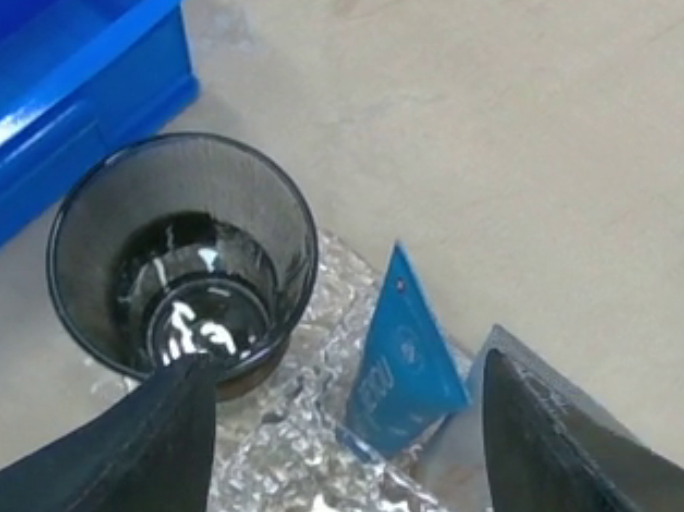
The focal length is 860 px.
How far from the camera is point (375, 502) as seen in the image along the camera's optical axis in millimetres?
273

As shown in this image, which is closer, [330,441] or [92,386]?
[330,441]

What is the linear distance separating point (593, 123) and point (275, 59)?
6.21 inches

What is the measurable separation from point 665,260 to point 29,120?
28.0cm

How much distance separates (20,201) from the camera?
357 mm

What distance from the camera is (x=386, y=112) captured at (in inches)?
16.23

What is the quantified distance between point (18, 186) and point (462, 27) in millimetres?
227

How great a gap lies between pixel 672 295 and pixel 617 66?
0.396 feet

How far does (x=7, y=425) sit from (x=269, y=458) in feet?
0.45

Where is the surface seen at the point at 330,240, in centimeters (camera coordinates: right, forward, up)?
(-0.5, 38.5, 0.7)

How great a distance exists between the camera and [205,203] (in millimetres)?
306

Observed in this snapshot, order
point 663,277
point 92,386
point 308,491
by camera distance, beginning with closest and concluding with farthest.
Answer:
point 308,491 → point 92,386 → point 663,277

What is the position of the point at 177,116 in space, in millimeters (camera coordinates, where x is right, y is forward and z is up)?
(-77, 405, 65)

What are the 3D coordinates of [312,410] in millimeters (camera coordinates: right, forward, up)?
(-10, 283, -51)

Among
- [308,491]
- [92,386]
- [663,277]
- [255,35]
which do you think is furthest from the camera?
[255,35]

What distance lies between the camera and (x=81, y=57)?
0.32 m

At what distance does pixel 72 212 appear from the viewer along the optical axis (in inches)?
10.49

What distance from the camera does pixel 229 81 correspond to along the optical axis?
41.3 centimetres

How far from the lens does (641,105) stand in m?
0.42

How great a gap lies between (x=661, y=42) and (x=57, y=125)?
29.8 centimetres

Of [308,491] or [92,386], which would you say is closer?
[308,491]

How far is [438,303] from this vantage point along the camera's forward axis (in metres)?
0.38

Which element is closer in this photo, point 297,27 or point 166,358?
point 166,358
